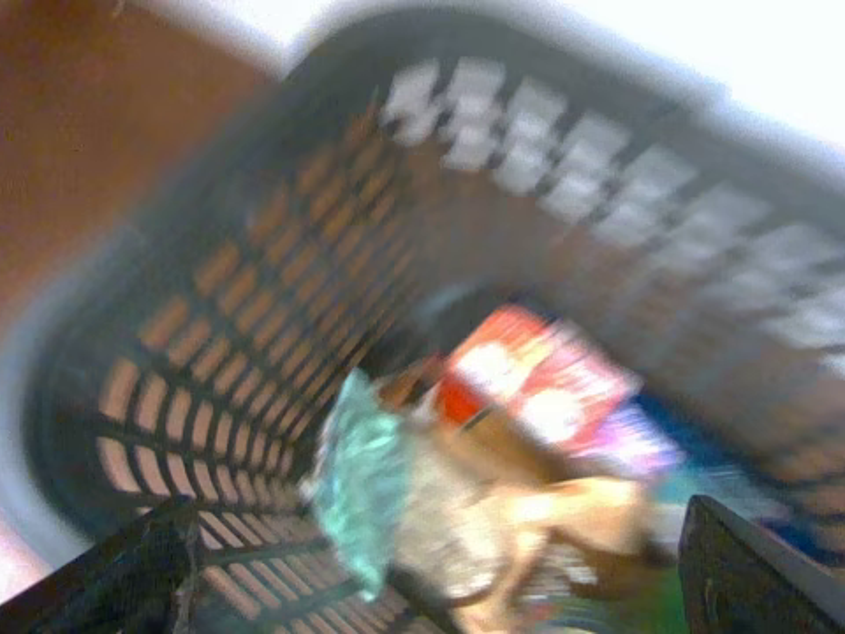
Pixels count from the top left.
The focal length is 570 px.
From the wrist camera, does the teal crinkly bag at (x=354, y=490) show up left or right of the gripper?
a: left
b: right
a: left

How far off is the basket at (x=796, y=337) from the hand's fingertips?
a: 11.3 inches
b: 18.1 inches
a: 11.3 inches

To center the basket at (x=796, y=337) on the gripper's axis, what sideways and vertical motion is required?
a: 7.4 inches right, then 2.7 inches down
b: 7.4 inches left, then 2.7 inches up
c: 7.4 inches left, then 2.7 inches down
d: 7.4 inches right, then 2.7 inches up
a: 7.4 inches right, then 2.7 inches down

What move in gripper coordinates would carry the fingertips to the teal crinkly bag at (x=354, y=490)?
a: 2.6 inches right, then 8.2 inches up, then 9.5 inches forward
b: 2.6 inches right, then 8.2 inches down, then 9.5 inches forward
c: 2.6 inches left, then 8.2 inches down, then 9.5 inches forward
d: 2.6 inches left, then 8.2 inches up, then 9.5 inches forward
c: 2.6 inches left, then 8.2 inches down, then 9.5 inches forward

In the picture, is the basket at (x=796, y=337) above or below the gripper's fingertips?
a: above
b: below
a: above

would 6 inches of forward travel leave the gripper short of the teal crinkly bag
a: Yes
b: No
a: Yes

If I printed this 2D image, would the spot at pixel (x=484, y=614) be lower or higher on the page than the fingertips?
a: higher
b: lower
b: lower

